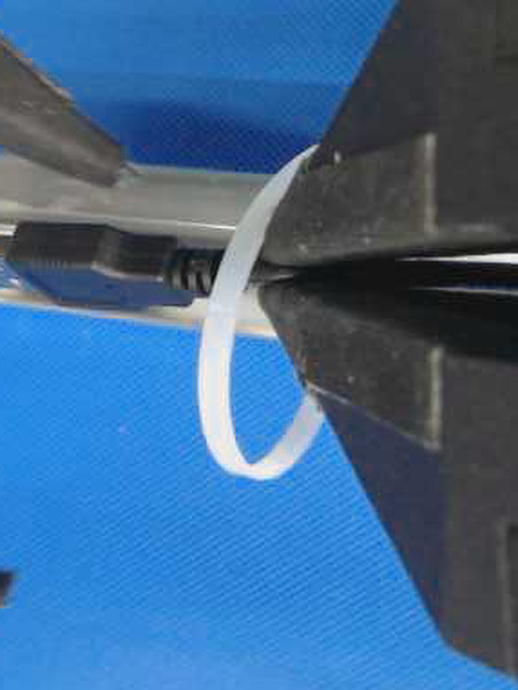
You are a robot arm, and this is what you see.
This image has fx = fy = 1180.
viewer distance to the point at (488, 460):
3in
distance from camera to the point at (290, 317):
5in
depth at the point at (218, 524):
10in
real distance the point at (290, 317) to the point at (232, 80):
5in
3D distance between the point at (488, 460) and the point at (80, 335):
7in
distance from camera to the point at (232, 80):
10in
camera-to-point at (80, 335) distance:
10in
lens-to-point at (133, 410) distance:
10in
